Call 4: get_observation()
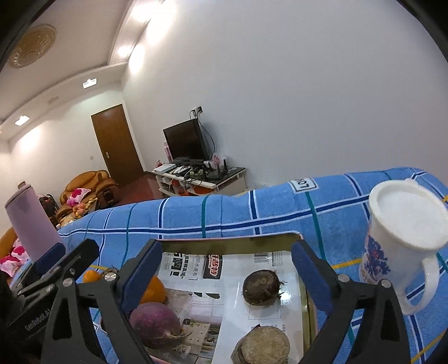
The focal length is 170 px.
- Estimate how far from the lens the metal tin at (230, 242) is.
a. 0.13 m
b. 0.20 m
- b
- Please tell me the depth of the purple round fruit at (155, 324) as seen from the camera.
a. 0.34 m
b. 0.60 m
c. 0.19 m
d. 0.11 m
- d
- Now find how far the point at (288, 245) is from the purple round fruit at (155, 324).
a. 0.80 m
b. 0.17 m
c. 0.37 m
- b
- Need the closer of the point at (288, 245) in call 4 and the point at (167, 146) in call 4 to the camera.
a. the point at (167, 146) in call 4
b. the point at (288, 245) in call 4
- b
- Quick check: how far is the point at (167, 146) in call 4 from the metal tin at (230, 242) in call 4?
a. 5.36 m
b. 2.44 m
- b
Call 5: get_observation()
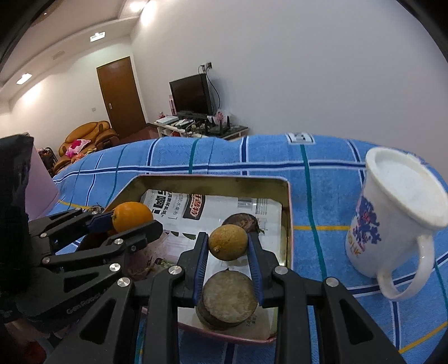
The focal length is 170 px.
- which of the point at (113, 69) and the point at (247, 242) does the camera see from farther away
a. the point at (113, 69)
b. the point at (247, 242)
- a
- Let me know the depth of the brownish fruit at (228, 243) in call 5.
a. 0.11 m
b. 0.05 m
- a
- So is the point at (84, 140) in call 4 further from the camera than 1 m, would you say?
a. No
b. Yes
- b
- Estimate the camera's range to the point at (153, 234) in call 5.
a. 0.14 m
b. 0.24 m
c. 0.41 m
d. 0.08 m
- a
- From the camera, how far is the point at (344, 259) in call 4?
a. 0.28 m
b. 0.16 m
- b
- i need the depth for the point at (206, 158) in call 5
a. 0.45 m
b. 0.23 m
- b
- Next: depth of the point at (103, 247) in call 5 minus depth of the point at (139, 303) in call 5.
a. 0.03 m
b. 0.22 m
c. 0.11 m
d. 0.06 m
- a
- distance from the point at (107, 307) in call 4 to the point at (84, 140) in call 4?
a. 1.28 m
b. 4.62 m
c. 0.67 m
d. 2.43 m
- b
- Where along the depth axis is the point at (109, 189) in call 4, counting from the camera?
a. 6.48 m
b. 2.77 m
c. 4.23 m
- b
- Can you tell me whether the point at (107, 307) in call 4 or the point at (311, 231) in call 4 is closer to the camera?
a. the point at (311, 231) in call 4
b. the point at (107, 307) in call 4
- b
